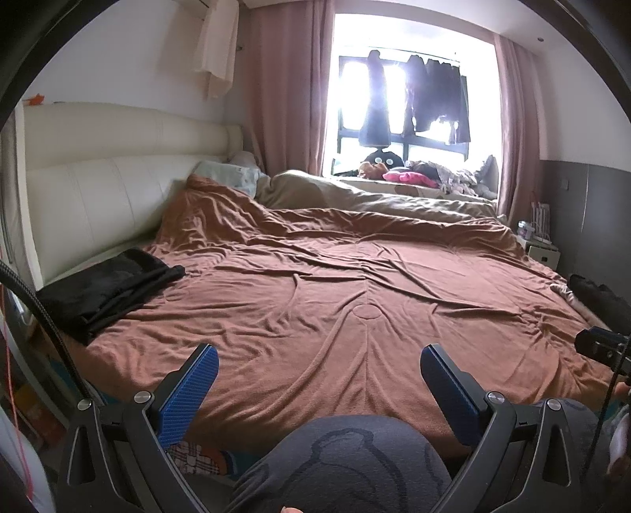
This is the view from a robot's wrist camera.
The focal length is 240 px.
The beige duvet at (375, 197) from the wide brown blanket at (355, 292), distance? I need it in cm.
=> 94 centimeters
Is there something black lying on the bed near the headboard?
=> Yes, folded black cloth
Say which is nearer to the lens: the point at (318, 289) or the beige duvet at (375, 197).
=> the point at (318, 289)
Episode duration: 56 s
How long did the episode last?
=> The episode lasted 56 s.
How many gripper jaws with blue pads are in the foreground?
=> Two jaws
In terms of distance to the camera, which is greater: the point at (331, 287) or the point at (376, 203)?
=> the point at (376, 203)
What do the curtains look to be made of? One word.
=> Fabric
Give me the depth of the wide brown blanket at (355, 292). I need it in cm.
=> 52 centimeters
